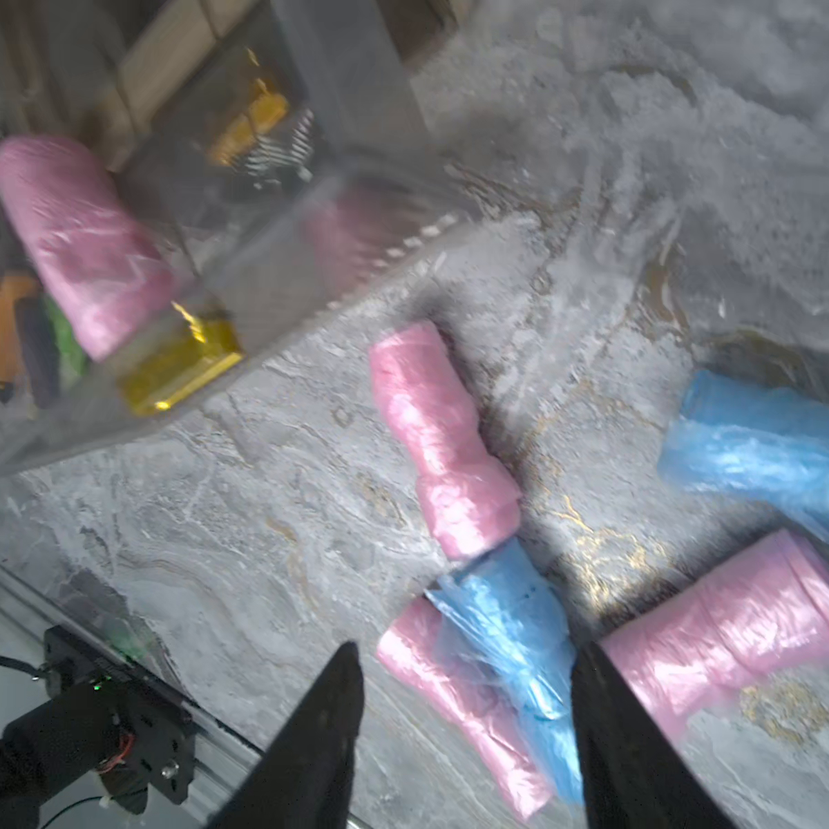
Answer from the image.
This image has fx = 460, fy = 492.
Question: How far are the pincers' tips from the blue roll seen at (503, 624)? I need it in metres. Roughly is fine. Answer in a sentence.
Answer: The straight-line distance between the gripper tips and the blue roll seen at (503, 624) is 0.11 m.

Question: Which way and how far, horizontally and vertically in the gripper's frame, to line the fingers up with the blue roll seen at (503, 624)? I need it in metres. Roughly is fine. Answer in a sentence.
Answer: In the gripper's own frame, pointing the fingers straight at the blue roll seen at (503, 624) calls for a shift of 0.01 m to the right and 0.08 m down.

